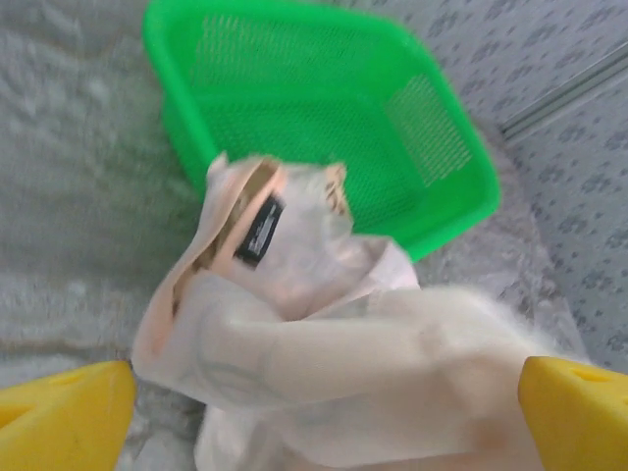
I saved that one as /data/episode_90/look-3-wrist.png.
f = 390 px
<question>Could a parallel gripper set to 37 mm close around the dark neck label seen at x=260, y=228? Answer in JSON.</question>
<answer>{"value": true}</answer>
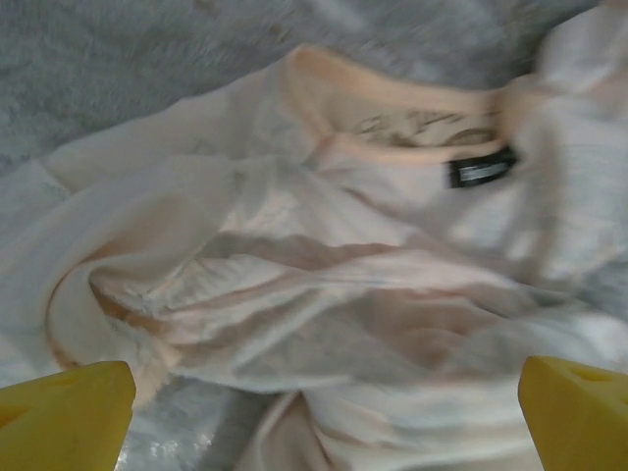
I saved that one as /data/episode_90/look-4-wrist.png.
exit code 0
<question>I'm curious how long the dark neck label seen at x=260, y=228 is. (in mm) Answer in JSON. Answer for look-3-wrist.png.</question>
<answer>{"value_mm": 47}</answer>
